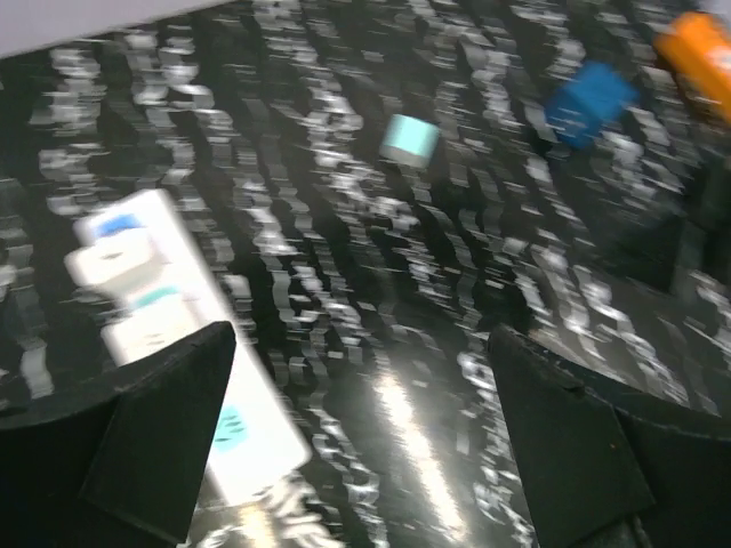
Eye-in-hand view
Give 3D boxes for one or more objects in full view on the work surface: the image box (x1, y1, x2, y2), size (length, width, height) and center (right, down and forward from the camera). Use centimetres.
light teal cube: [380, 115, 439, 169], [6.0, 5.8, 2.7], [5.2, -15.4, 50.3] cm
blue cube: [545, 62, 637, 148], [6.8, 6.6, 6.0], [25.8, -19.6, 52.2] cm

